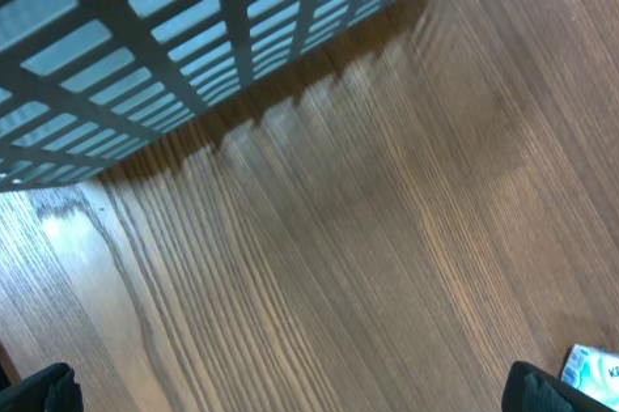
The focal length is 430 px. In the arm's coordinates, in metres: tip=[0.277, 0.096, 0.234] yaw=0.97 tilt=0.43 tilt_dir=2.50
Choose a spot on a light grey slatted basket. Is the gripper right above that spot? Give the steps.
Light grey slatted basket: pixel (32, 86)
Going straight down, the gripper lands at: (284, 270)
Error right in the picture ~ -0.083 m
Error up in the picture ~ 0.080 m
Picture right, in the arm's axes = (cos(yaw), sin(yaw)) = (cos(0.97), sin(0.97)) = (0.565, 0.825)
Picture up, in the arm's axes = (-sin(yaw), cos(yaw)) = (-0.825, 0.565)
Move = error right * picture right + error up * picture up = -0.083 * (0.565, 0.825) + 0.080 * (-0.825, 0.565) = (-0.113, -0.023) m
Goal = tip + move = (0.277, 0.096) + (-0.113, -0.023) = (0.164, 0.073) m
Distance to move = sqrt((-0.113)**2 + (-0.023)**2) = 0.115 m
Lined up (within 0.02 m)? 0.115 >= 0.02, so no
